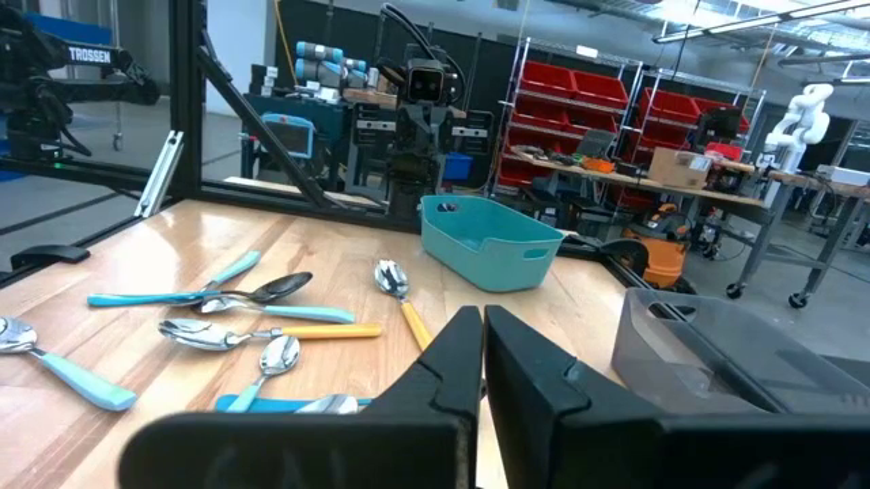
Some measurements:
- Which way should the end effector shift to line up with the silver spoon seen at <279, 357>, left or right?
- left
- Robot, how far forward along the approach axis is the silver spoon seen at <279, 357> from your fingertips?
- 8.3 in
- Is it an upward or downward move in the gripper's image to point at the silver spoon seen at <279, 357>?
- down
